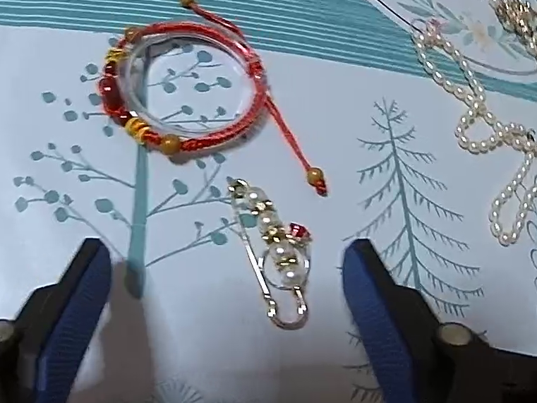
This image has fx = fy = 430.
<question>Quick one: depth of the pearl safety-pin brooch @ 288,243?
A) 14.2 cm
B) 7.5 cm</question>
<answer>A</answer>
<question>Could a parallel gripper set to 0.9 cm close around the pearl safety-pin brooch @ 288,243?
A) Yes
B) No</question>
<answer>B</answer>
